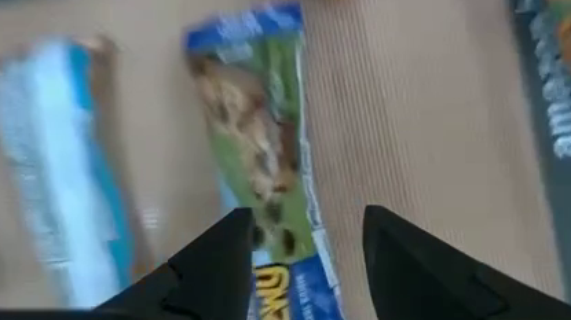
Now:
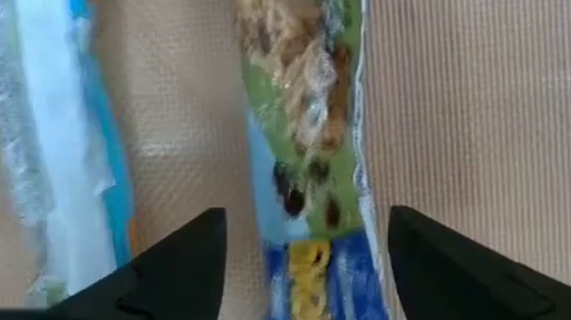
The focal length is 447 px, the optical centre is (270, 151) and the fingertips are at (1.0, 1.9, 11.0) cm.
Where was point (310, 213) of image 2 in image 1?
[270, 244]
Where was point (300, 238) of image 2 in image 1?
[263, 265]
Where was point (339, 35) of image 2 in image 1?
[282, 105]
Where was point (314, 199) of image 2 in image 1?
[272, 233]
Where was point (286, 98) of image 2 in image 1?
[244, 156]
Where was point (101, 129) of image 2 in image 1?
[105, 196]
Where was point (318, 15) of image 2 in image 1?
[264, 92]
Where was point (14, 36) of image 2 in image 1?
[35, 126]
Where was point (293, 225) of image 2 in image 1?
[257, 255]
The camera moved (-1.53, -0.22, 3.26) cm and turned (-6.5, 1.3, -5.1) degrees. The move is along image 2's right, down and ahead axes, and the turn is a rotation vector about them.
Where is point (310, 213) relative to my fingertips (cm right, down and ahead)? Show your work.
Match in image 1: (270, 244)
Lens distortion: small
With the camera's turn undone = (270, 244) rotated by (6.5, -1.3, 5.1) degrees = (254, 191)
Disparity in x = 254 − 310 = -56 px
Pixels from centre = 254 − 270 = -16 px
Depth = (focal length × move right − pixels from centre × move ahead) / disparity = (447 × (-1.53) − (-16) × 3.26) / (-56) = (-683.91 − (-52.16)) / (-56) = -631.75 / (-56) = 11.3 cm
Right of the camera = (x − centre x) × depth / focal length = (310 − 270) × 11.3 / 447 = 1.0 cm
Down from the camera = (y − centre y) × depth / focal length = (213 − 151) × 11.3 / 447 = 1.6 cm
Offset = (right, down, depth) − fingertips = (1.0, 1.6, 11.3) − (1.0, 1.9, 11.0) = (0.0, -0.3, 0.3) cm
Would closing now pinch that exact spot? yes
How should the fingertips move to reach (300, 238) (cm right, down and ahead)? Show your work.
Match in image 1: (263, 265)
Lens distortion: small
With the camera's turn undone = (263, 265) rotated by (6.5, -1.3, 5.1) degrees = (245, 211)
Disparity in x = 245 − 300 = -55 px
Pixels from centre = 245 − 270 = -25 px
Depth = (focal length × move right − pixels from centre × move ahead) / disparity = (447 × (-1.53) − (-25) × 3.26) / (-55) = (-683.91 − (-81.5)) / (-55) = -602.41 / (-55) = 11.0 cm
Right of the camera = (x − centre x) × depth / focal length = (300 − 270) × 11.0 / 447 = 0.7 cm
Down from the camera = (y − centre y) × depth / focal length = (238 − 151) × 11.0 / 447 = 2.1 cm
Offset = (right, down, depth) − fingertips = (0.7, 2.1, 11.0) − (1.0, 1.9, 11.0) = (-0.3, 0.2, 0.0) cm
Would closing now pinch that exact spot? yes
